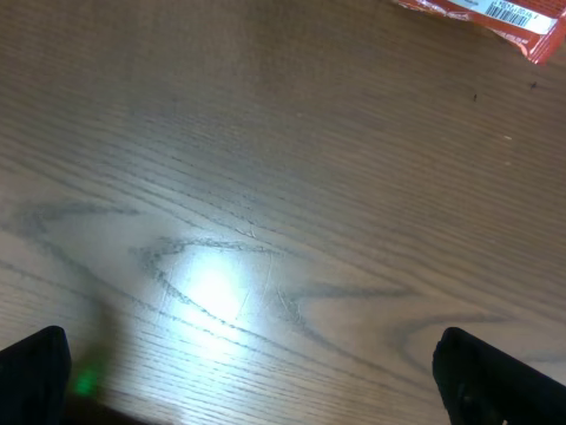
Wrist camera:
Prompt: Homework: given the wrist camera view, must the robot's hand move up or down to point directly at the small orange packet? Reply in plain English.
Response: It has to go up to point at the small orange packet.

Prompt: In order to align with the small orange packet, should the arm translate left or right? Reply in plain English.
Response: right

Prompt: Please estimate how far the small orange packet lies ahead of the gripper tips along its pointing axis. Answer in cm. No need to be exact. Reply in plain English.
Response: Estimated 17cm.

